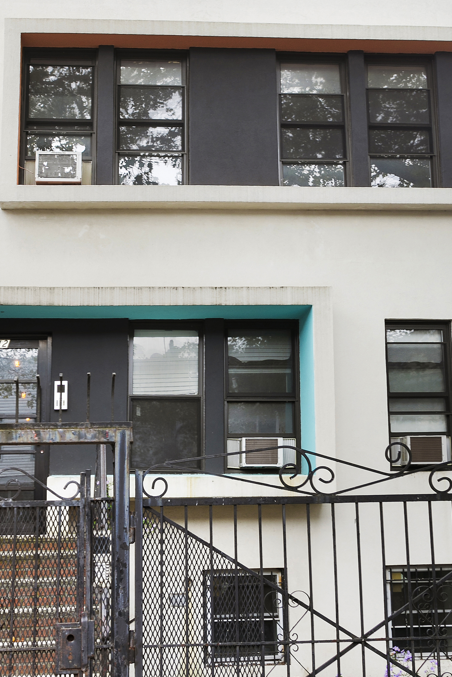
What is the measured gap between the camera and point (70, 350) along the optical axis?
1032 centimetres

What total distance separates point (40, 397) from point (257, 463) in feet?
8.71

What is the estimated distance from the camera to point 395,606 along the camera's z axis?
33.8 feet

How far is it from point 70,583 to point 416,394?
550 cm

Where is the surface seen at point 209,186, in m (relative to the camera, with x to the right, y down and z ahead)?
(-0.19, -1.77, 10.07)

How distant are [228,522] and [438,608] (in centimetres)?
242

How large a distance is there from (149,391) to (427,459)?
3.34 m

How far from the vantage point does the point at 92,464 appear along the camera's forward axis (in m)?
9.91

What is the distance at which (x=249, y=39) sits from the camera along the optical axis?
1055 cm

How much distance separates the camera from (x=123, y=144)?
35.1ft

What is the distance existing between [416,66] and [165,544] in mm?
8113

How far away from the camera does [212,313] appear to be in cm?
1035

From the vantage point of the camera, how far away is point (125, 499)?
4979mm

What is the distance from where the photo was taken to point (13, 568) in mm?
5215

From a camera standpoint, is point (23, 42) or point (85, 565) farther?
point (23, 42)

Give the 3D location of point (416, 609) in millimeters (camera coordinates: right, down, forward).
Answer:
(2049, 2930, 9622)

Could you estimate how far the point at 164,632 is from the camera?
5329 mm

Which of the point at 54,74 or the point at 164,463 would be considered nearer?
the point at 164,463

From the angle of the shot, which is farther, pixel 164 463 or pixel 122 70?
pixel 122 70

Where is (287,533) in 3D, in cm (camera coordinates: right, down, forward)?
(69, 219, 990)

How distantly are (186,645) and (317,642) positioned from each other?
2.43ft
